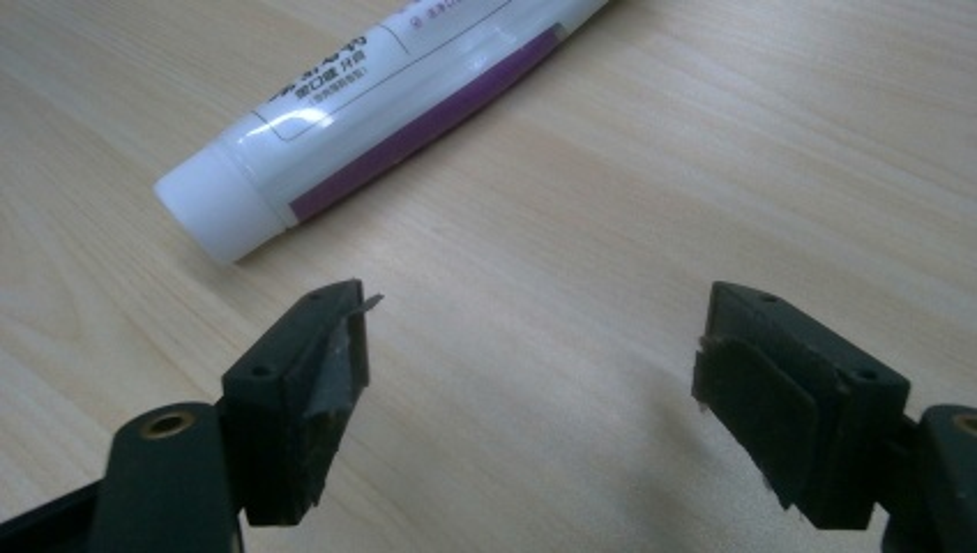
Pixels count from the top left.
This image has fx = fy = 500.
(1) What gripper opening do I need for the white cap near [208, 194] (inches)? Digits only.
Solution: 0.7
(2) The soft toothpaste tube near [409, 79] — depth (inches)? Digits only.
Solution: 5.6
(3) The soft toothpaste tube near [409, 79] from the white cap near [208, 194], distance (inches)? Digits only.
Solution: 2.4
